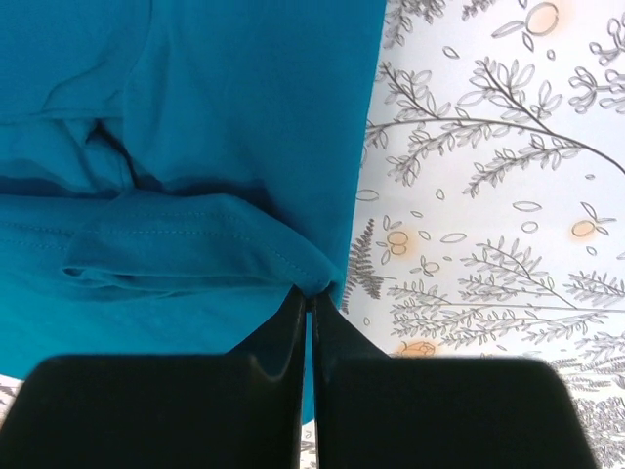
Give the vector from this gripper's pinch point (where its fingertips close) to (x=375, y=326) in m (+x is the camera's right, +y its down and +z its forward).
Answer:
(0.036, 0.029, 0.061)

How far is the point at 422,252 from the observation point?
0.177 meters

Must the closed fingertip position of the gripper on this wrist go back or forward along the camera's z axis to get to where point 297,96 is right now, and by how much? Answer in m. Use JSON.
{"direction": "back", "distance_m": 0.031}

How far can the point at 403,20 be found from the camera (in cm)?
12.1

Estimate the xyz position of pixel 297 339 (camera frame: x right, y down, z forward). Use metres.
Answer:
(-0.004, 0.024, 0.091)

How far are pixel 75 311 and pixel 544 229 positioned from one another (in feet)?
0.730

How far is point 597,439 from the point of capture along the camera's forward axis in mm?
266

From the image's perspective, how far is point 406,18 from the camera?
120 millimetres

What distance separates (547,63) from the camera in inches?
4.93

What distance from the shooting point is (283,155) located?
0.426 feet

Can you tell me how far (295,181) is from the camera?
134 millimetres

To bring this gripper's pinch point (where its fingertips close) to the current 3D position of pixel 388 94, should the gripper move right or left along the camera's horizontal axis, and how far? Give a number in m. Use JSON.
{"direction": "right", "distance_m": 0.028}

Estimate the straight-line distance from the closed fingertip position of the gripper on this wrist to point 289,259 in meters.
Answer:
0.016

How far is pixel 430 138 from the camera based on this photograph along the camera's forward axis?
14.4cm

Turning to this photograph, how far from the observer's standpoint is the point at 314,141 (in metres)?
0.126

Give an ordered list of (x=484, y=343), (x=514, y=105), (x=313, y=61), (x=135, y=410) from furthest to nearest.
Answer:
(x=484, y=343) > (x=514, y=105) > (x=313, y=61) > (x=135, y=410)

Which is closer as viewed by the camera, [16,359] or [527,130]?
[527,130]

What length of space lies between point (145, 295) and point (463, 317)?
0.157 meters

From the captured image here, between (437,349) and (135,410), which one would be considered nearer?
(135,410)

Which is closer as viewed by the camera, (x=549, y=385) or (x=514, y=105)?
(x=549, y=385)

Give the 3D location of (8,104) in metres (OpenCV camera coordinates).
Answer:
(-0.104, -0.046, 0.130)

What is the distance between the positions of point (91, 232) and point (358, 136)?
0.104 m

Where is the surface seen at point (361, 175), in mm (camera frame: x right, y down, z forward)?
(20, -26, 155)

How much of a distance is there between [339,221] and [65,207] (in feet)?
0.353

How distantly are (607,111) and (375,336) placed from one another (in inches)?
5.74

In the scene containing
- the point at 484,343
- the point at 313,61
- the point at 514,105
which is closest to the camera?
the point at 313,61

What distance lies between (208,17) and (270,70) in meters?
0.022
